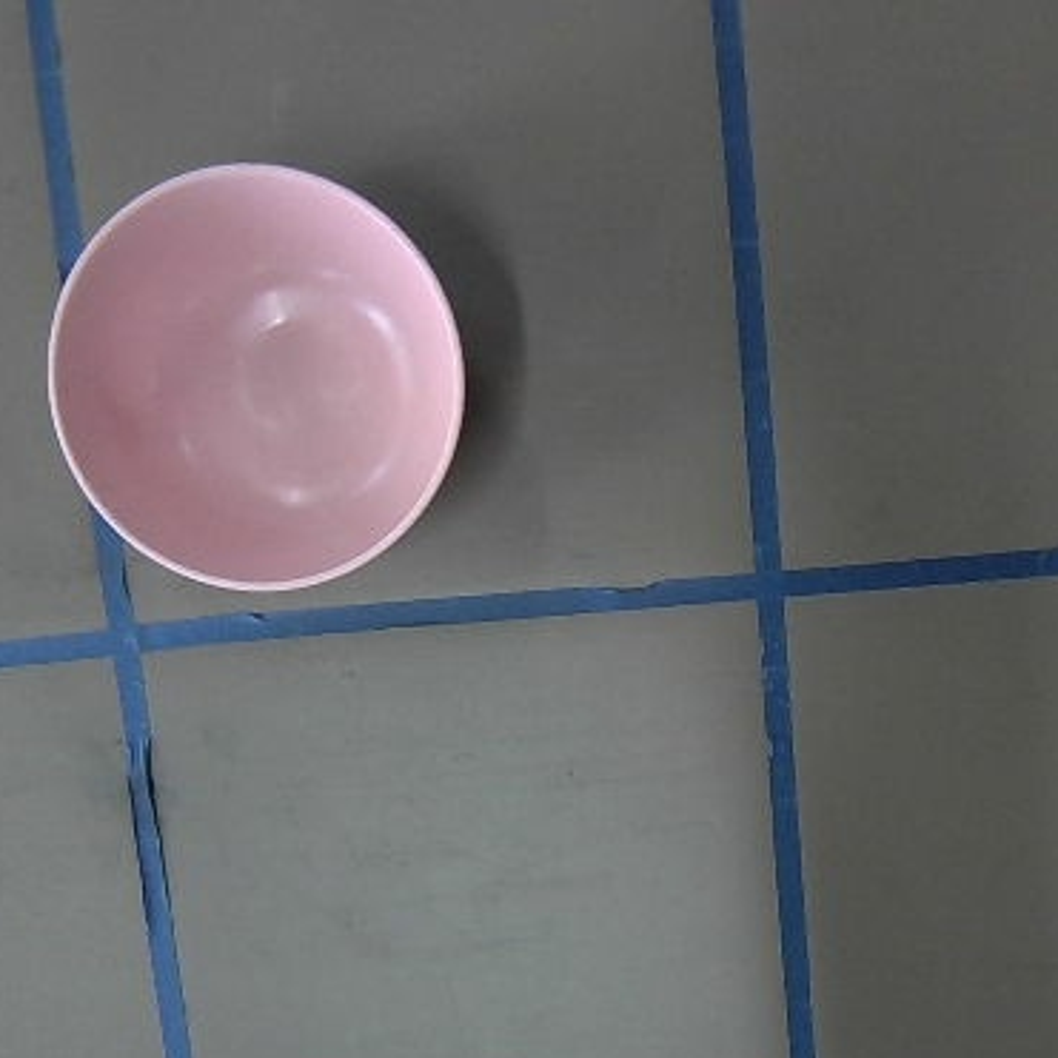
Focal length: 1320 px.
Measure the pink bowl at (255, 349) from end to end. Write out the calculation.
Physical size ≈ 13.4 cm
Edges: (256, 166), (256, 588)
Size in the image = 588 - 166 = 422 px
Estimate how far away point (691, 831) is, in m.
0.496
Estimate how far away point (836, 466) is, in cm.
47.7
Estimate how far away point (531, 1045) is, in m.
0.508
